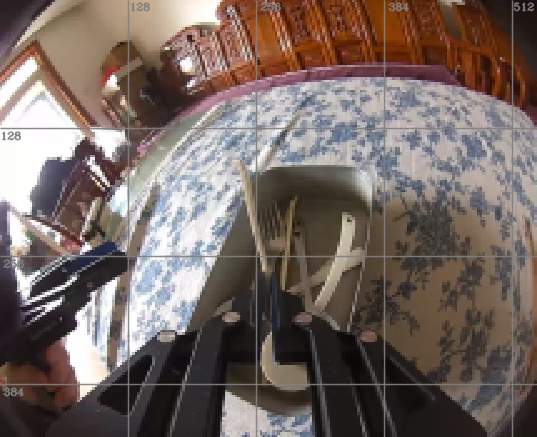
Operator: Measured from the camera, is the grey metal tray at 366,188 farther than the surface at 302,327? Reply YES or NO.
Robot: YES
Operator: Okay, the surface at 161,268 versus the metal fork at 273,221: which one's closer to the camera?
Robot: The metal fork at 273,221
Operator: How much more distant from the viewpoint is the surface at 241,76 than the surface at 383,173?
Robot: Approximately 0.886 meters
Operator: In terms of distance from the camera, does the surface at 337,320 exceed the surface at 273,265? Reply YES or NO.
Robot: NO
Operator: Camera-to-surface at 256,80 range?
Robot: Approximately 1.110 meters
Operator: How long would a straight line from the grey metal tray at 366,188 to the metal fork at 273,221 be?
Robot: Approximately 0.105 meters
